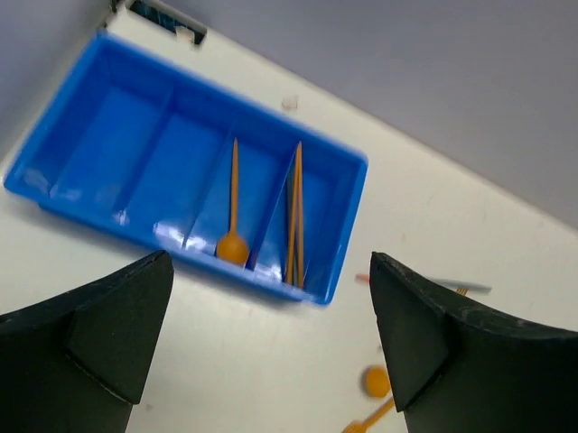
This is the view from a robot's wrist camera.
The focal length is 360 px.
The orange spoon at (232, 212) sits 31.5 centimetres from the gripper's fingertips.
